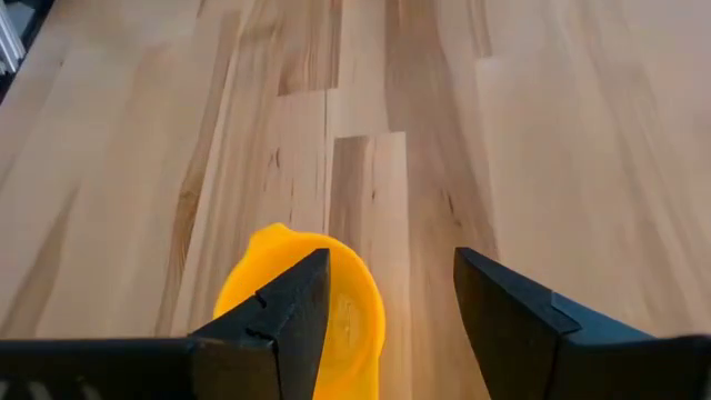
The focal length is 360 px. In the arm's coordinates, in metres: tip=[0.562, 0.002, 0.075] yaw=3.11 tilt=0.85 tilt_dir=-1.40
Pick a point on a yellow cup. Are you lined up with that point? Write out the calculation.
Yellow cup: at (359, 290)
Spot straight below the gripper: (420, 307)
Error right in the picture ≈ -0.023 m
Error up in the picture ≈ 0.003 m
Picture right, in the arm's axes = (cos(yaw), sin(yaw)) = (cos(3.11), sin(3.11)) = (-1.000, 0.032)
Picture up, in the arm's axes = (-sin(yaw), cos(yaw)) = (-0.032, -1.000)
Move = error right · picture right + error up · picture up = -0.023 · (-1.000, 0.032) + 0.003 · (-0.032, -1.000) = (0.023, -0.004) m
Goal = tip + move = (0.562, 0.002) + (0.023, -0.004) = (0.585, -0.002) m
Distance to move = √(0.023² + (-0.004)²) = 0.023 m
Lined up (within 0.02 m)? 0.023 ≥ 0.02, so no
